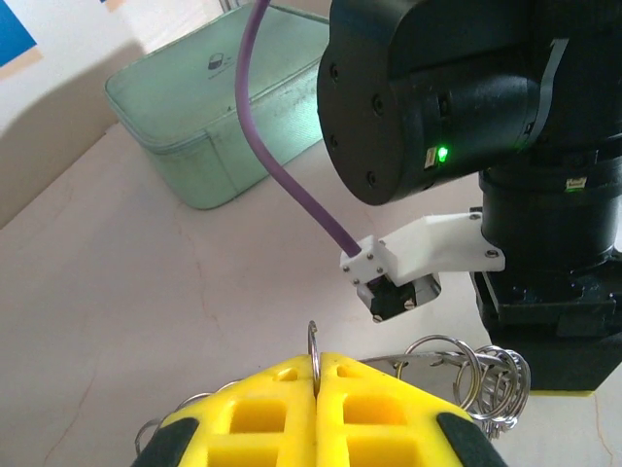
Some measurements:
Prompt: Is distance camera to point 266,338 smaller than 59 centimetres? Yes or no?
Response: yes

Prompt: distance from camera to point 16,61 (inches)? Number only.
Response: 19.4

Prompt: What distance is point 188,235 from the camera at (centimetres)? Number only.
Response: 39.3

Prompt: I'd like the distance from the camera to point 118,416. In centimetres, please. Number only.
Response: 28.5

